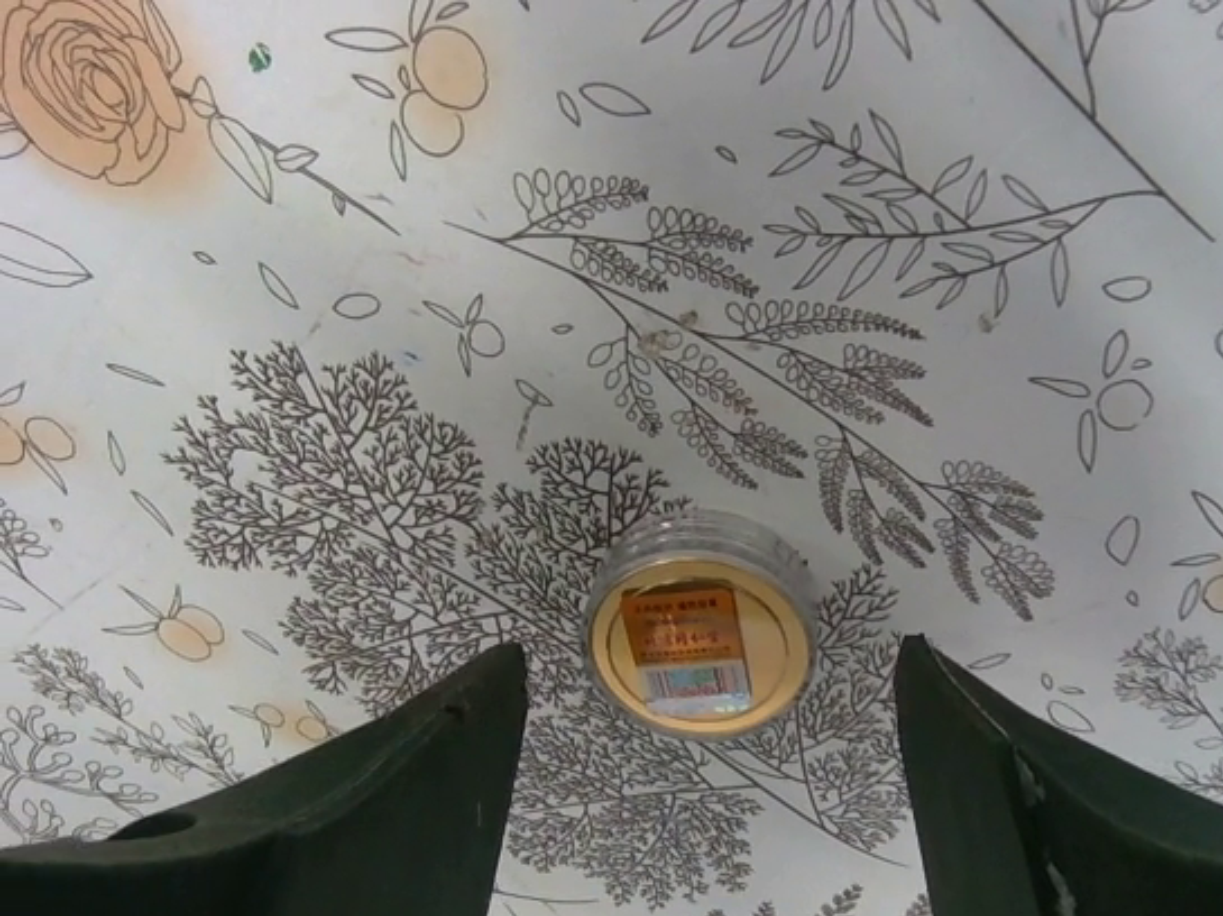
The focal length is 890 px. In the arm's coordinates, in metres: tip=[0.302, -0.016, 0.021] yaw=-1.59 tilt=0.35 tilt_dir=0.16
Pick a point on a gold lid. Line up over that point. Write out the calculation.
Gold lid: pixel (759, 679)
Where the gripper would land: (710, 662)
Gap right in the picture ≈ 0.008 m
Gap up in the picture ≈ -0.001 m
Picture right, in the arm's axes = (cos(yaw), sin(yaw)) = (cos(-1.59), sin(-1.59)) = (-0.019, -1.000)
Picture up, in the arm's axes = (-sin(yaw), cos(yaw)) = (1.000, -0.019)
Move = gap right · picture right + gap up · picture up = 0.008 · (-0.019, -1.000) + (-0.001) · (1.000, -0.019) = (-0.001, -0.008) m
Goal = tip + move = (0.302, -0.016) + (-0.001, -0.008) = (0.301, -0.024) m
Distance to move = √((-0.001)² + (-0.008)²) = 0.008 m
Lined up before the move (within 0.02 m)? 0.008 < 0.02, so yes
